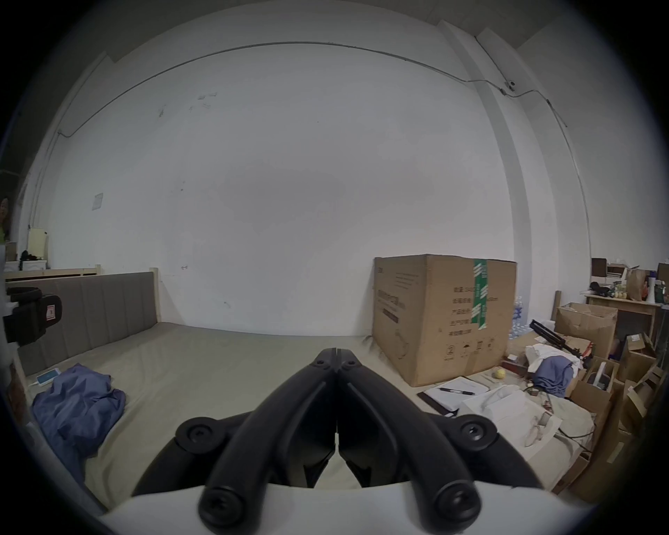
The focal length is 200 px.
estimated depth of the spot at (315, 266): 119 cm
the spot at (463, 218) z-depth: 131 cm
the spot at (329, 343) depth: 106 cm
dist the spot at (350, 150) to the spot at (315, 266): 82 cm
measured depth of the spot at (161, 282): 106 cm
